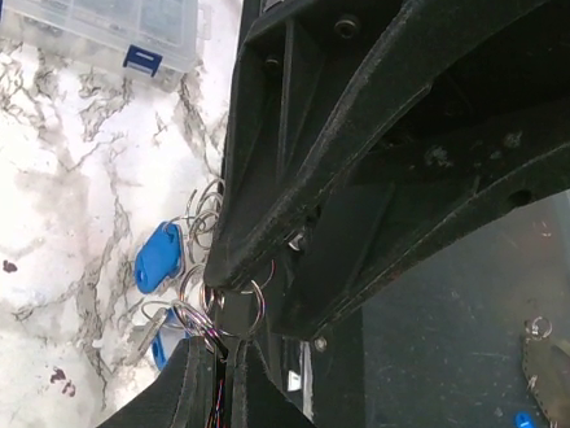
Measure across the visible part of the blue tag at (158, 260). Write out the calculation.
True size ~ 5.2 cm
Endpoints: (139, 286), (181, 232)
Size in pixels = sqrt((181 - 139)**2 + (286 - 232)**2) = 68 px
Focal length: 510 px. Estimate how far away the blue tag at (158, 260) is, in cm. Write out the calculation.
Depth = focal length * true size / size in pixels = 510 * 5.2 / 68 = 39.0 cm
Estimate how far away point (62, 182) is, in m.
0.371
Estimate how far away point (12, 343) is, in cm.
31.8
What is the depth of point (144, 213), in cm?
39.6
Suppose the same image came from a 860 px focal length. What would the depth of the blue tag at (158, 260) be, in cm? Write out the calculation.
Depth = focal length * true size / size in pixels = 860 * 5.2 / 68 = 65.8 cm
